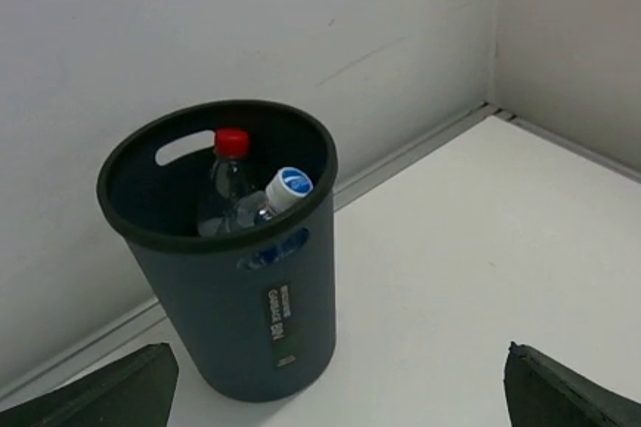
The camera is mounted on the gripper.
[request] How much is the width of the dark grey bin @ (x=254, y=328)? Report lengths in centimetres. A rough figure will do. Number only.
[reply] 16
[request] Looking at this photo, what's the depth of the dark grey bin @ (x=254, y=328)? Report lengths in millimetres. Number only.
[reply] 494
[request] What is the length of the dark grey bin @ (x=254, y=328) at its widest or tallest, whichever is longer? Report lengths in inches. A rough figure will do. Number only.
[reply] 11
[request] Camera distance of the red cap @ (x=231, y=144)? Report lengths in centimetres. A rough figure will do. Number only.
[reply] 53
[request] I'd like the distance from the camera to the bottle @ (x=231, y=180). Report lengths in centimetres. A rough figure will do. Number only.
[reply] 55
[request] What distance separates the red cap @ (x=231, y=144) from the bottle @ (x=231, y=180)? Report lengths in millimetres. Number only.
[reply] 35
